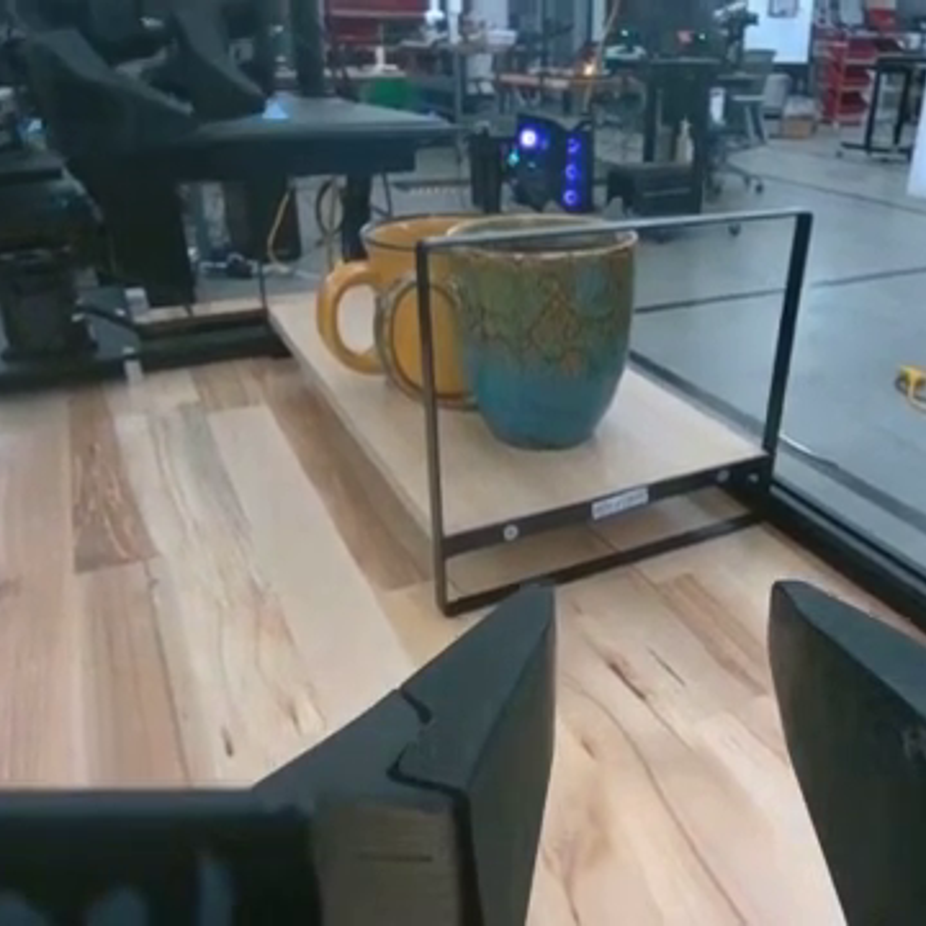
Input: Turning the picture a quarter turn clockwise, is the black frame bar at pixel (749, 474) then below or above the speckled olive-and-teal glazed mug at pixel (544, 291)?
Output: Below.
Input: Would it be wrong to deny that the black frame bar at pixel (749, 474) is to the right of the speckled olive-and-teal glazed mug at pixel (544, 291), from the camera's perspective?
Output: Yes.
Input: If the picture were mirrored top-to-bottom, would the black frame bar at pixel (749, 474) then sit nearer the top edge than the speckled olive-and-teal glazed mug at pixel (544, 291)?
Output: Yes.
